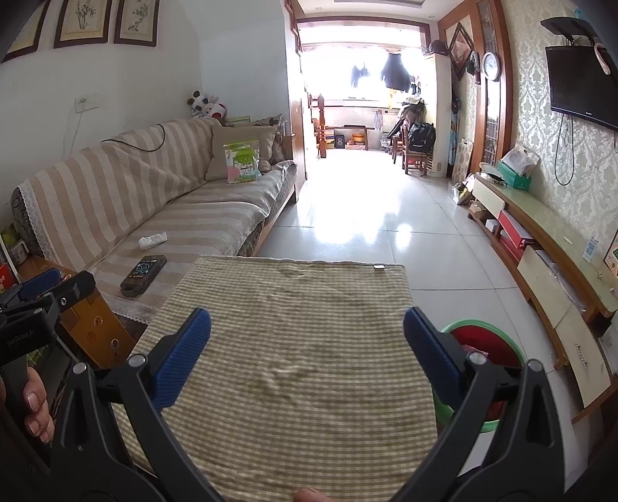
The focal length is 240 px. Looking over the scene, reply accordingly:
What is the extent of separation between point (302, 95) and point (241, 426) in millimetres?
2751

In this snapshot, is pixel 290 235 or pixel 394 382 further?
pixel 290 235

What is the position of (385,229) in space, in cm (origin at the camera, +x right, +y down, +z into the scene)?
(55.4, -9.0, 162.9)

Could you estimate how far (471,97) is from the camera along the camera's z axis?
72.63 inches

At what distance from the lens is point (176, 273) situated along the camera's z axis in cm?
65.3

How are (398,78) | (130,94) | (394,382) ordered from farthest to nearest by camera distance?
1. (398,78)
2. (130,94)
3. (394,382)

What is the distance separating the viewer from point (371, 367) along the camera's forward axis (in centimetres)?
33.4

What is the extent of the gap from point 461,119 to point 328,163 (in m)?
2.003

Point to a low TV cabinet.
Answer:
[541, 247]

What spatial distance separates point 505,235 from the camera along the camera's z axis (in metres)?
1.157

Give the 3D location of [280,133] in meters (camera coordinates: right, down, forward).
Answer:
(-0.215, -0.866, 1.755)

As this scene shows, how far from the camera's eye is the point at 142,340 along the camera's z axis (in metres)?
0.368

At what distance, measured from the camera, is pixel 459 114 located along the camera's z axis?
7.315ft

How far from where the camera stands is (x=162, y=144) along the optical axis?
1071mm

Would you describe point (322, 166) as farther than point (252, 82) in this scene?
Yes

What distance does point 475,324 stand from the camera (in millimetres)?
390

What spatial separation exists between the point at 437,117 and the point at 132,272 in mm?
3239

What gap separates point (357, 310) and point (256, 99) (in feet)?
6.505
